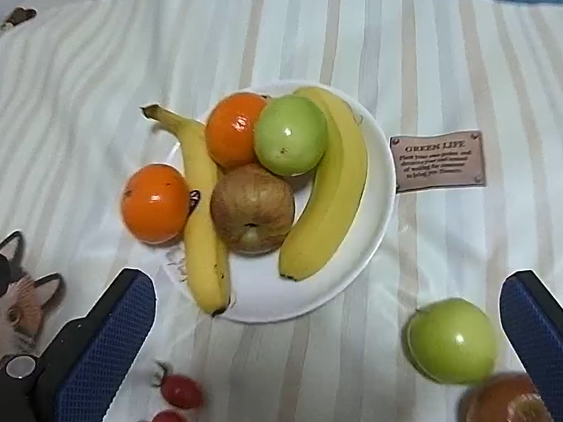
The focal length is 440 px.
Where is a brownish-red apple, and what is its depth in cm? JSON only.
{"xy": [252, 208], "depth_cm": 28.6}
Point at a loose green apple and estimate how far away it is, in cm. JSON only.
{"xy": [452, 340], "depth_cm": 23.2}
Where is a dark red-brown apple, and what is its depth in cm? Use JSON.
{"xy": [513, 420], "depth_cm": 19.4}
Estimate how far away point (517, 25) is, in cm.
39.9
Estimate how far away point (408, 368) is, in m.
0.253
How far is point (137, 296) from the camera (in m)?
0.098
